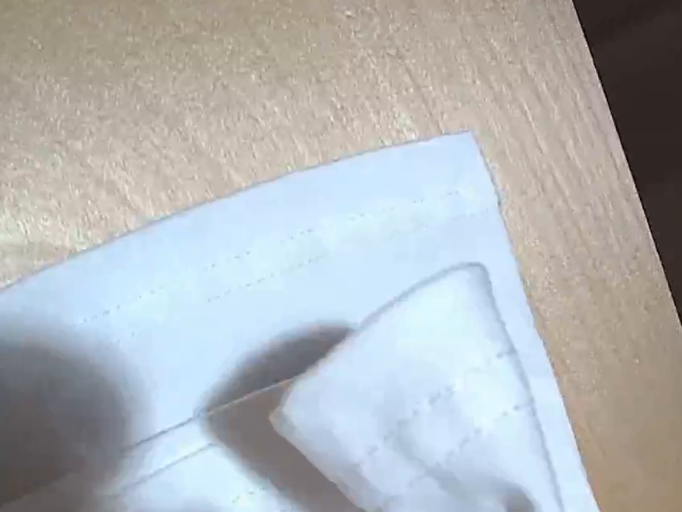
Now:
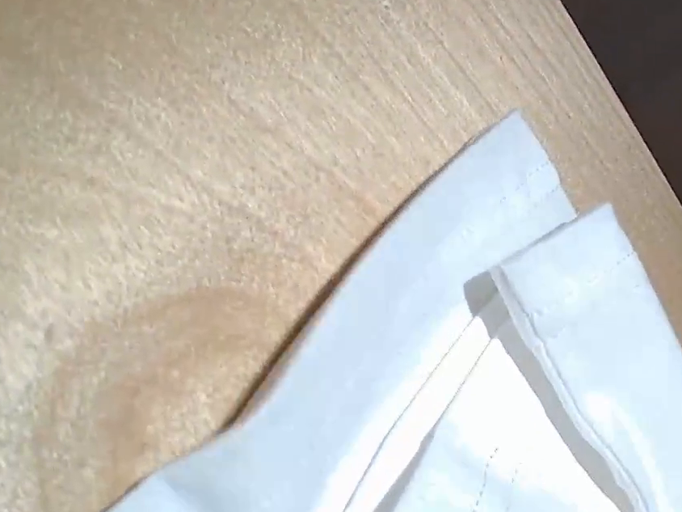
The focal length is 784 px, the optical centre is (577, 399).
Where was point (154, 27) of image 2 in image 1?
[84, 14]
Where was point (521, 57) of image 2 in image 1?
[501, 83]
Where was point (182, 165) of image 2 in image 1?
[64, 136]
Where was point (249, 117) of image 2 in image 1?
[148, 103]
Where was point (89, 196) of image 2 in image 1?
out of view
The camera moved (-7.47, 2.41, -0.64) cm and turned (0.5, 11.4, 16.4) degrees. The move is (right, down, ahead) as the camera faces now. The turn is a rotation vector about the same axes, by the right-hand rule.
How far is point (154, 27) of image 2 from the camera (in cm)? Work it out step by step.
Match in image 1: (84, 14)
Lens distortion: too large to triangulate
Estimated depth ≈ 13.4 cm
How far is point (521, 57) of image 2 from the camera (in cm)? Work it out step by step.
Match in image 1: (501, 83)
Lens distortion: small
Without the rotation = (501, 83) rotated by (-0.5, -11.4, -16.4) degrees = (250, 134)
Disparity in x = 250 − 521 = -271 px
Pixels from centre = 250 − 577 = -327 px
Depth = (focal length × move right − pixels from centre × move ahead) ÷ disparity = (784 × (-7.47) − (-327) × (-0.64)) ÷ (-271) = (-5856.48 − 209.28) ÷ (-271) = -6065.76 ÷ (-271) = 22.4 cm
